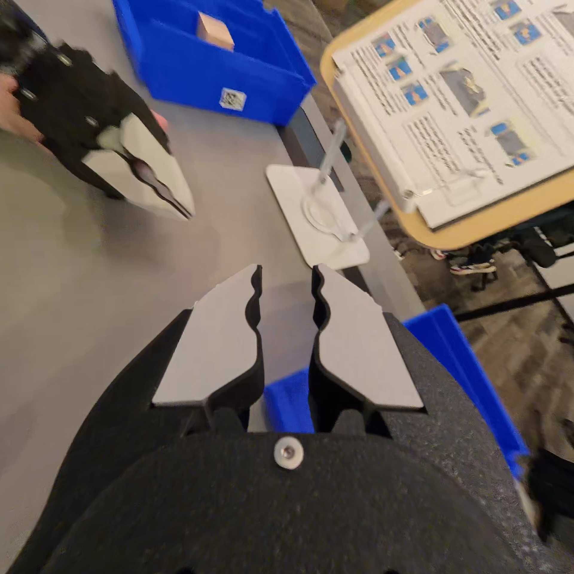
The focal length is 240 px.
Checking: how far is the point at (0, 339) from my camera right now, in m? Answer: About 0.204 meters from the camera.
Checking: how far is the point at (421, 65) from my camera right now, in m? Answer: About 0.309 meters from the camera.
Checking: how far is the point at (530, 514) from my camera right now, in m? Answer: About 1.502 meters from the camera.
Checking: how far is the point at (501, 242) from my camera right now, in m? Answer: About 2.072 meters from the camera.
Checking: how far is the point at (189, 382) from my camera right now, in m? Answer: About 0.066 meters from the camera.
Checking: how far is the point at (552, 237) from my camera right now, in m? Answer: About 2.084 meters from the camera.
